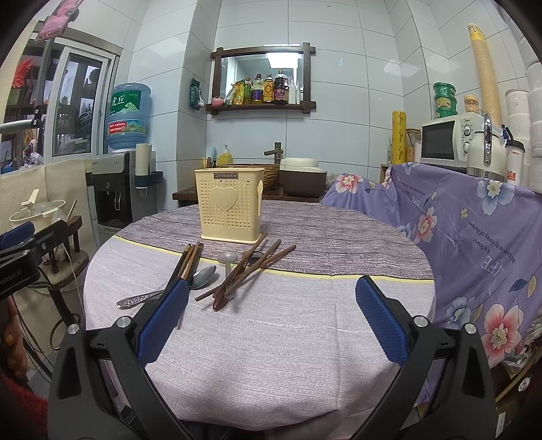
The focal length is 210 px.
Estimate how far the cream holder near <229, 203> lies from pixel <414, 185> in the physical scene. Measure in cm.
92
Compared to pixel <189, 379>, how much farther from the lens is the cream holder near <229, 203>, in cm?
29
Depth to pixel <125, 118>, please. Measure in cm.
82
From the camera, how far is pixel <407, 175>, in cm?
93
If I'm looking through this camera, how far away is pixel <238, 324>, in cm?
21
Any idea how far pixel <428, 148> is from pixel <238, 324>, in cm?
117
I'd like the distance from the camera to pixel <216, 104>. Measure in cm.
125
